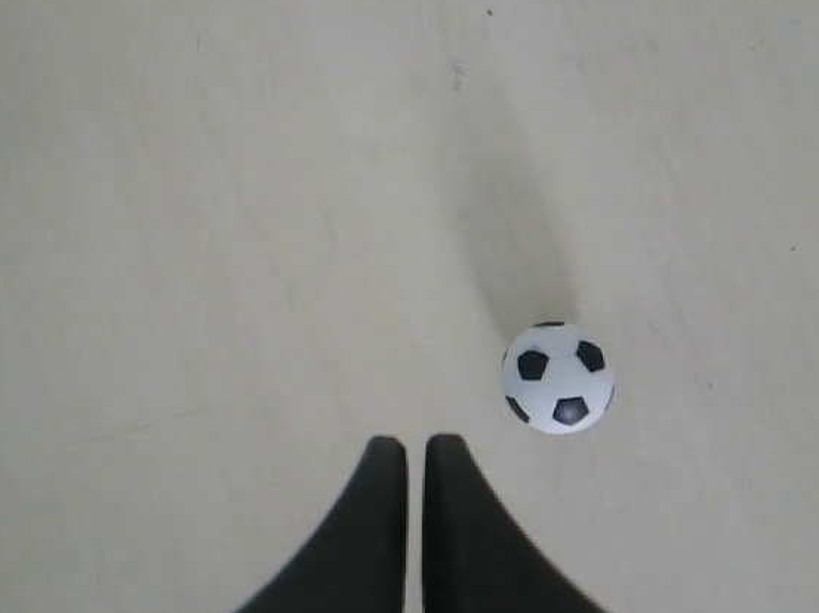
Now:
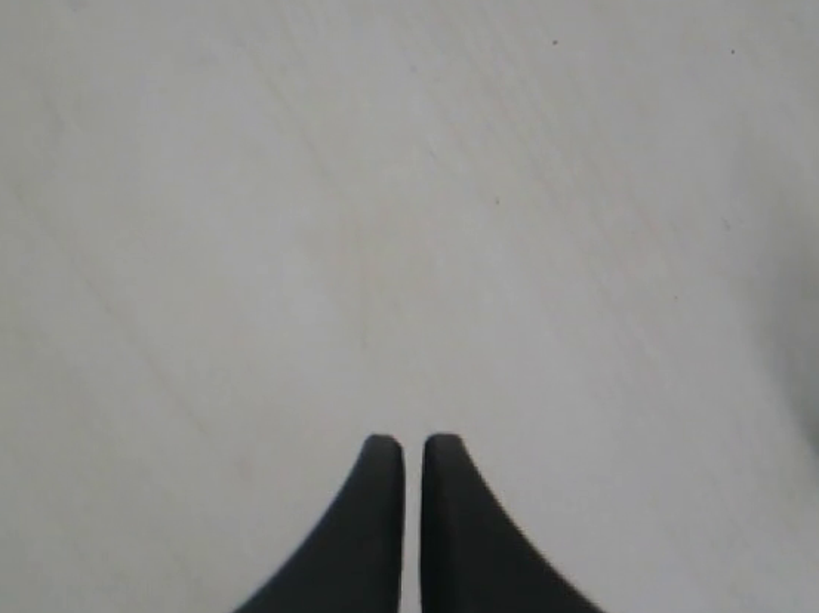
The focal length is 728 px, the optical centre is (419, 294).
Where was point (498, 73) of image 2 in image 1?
[729, 268]
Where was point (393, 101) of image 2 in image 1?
[622, 277]
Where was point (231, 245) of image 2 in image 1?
[452, 377]
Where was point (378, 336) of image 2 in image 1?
[569, 487]
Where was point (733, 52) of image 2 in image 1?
out of view
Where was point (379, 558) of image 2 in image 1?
on the gripper
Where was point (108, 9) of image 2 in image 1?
[391, 164]
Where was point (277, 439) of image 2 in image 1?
hidden
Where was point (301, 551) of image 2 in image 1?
on the gripper
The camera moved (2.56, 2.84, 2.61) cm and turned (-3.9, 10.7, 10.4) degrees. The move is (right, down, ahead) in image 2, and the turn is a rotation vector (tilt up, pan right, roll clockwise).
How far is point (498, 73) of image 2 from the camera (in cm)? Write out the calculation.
In image 1: (729, 268)
Lens distortion: small
With the camera's turn undone = (729, 268) rotated by (3.9, -10.7, -10.4) degrees = (567, 180)
Shift in y = 180 - 73 = 107 px
Pixels from centre = 180 - 294 = -114 px
Depth = (focal length * move down - pixels from centre * move ahead) / shift = (728 * 2.84 - (-114) * 2.61) / 107 = (2067.52 - (-297.54)) / 107 = 2365.06 / 107 = 22.1 cm
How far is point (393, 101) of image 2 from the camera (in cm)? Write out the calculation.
In image 1: (622, 277)
Lens distortion: small
With the camera's turn undone = (622, 277) rotated by (3.9, -10.7, -10.4) degrees = (472, 205)
Shift in y = 205 - 101 = 104 px
Pixels from centre = 205 - 294 = -89 px
Depth = (focal length * move down - pixels from centre * move ahead) / shift = (728 * 2.84 - (-89) * 2.61) / 104 = (2067.52 - (-232.29)) / 104 = 2299.81 / 104 = 22.1 cm
